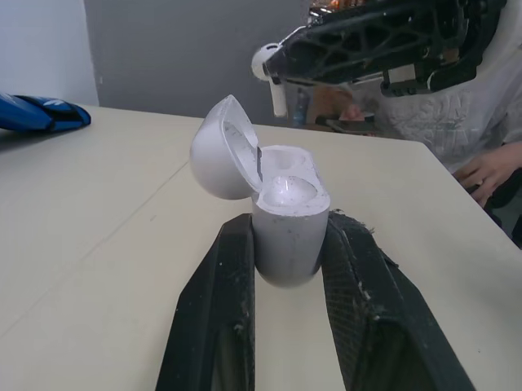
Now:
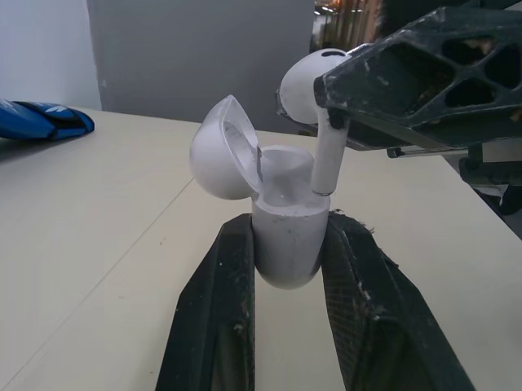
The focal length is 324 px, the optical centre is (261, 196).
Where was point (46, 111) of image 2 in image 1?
[44, 104]
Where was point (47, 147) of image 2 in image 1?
[45, 139]
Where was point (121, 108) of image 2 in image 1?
[117, 105]
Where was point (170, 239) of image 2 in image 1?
[160, 218]
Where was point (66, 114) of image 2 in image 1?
[63, 107]
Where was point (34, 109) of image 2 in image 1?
[33, 102]
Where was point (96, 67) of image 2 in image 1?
[93, 64]
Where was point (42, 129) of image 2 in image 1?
[41, 120]
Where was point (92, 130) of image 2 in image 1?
[89, 123]
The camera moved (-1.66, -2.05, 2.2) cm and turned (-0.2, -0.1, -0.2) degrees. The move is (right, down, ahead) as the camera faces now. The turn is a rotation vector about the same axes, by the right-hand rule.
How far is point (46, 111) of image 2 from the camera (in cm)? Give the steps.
In image 1: (44, 104)
Lens distortion: small
With the camera's turn undone = (44, 104) rotated by (0.2, 0.1, 0.2) degrees = (45, 102)
Shift in y = 102 - 111 = -9 px, too small to triangulate
Depth ≈ 48.1 cm
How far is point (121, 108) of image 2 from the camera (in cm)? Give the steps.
In image 1: (117, 105)
Lens distortion: small
With the camera's turn undone = (117, 105) rotated by (0.2, 0.1, 0.2) degrees = (118, 103)
Shift in y = 103 - 108 = -5 px, too small to triangulate
Depth ≈ 80.7 cm
